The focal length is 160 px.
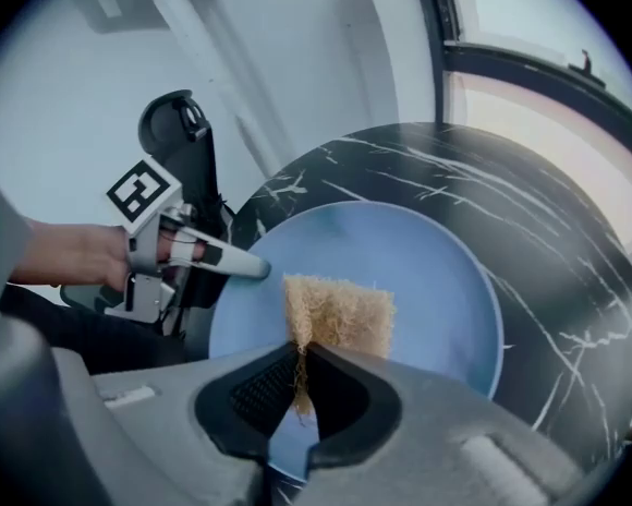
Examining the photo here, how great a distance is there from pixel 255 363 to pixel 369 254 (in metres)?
0.14

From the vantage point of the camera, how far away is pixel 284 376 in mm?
82

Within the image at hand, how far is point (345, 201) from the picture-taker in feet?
0.79

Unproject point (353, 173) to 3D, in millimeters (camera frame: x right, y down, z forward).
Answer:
(67, -139, 272)

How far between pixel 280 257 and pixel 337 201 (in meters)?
0.12

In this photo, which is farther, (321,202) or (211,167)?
(211,167)

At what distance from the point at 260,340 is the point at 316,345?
0.303 ft

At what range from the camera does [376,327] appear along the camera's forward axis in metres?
0.10

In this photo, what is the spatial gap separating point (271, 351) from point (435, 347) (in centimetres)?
12.5

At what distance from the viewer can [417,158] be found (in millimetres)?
246

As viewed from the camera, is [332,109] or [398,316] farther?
[332,109]

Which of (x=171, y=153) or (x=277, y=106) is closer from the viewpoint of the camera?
(x=171, y=153)

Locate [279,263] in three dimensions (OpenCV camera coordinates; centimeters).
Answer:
(-4.4, 1.3, 19.6)

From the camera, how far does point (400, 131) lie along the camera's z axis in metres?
0.32

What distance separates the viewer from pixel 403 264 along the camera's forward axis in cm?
15.1

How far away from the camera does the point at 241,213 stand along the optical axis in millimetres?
322

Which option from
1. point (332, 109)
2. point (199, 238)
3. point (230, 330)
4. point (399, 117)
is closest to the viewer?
point (199, 238)

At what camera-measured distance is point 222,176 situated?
2.497 ft

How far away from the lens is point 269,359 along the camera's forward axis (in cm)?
7.5

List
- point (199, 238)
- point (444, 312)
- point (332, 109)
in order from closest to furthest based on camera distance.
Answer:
point (444, 312), point (199, 238), point (332, 109)

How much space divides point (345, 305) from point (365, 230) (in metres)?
0.10

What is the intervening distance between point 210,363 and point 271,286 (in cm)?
12.8

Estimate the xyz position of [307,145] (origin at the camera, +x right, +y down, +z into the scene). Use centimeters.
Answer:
(-3.8, -58.1, 80.1)
